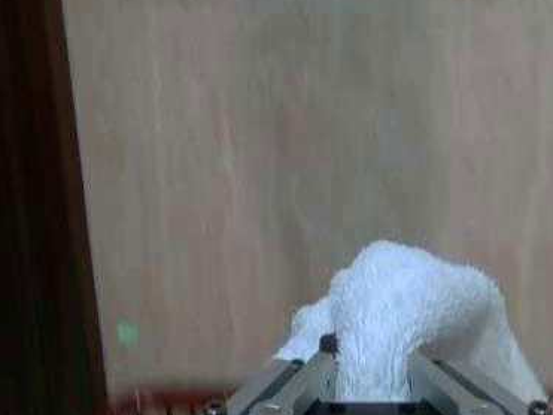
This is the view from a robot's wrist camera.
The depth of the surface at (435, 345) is 19 cm.
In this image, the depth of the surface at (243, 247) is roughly 40 cm.
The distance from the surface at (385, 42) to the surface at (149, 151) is 19 cm.
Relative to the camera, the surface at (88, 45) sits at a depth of 38 cm.
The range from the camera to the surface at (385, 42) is 34 cm.
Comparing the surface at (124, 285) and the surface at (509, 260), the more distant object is the surface at (124, 285).
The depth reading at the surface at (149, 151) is 39 cm.
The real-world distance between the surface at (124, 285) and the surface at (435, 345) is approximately 30 cm.
